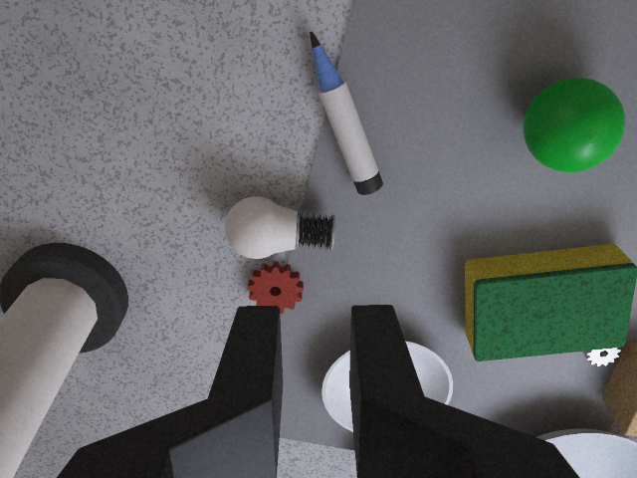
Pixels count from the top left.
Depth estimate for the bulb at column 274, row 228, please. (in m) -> 0.370 metres
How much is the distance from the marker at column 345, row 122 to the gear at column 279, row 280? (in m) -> 0.133 metres
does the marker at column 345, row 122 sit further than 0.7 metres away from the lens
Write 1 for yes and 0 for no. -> 0
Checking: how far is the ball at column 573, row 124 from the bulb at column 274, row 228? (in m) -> 0.190 metres
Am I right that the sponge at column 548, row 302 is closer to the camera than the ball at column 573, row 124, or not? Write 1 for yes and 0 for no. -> 0
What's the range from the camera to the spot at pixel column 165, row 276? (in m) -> 0.433 metres
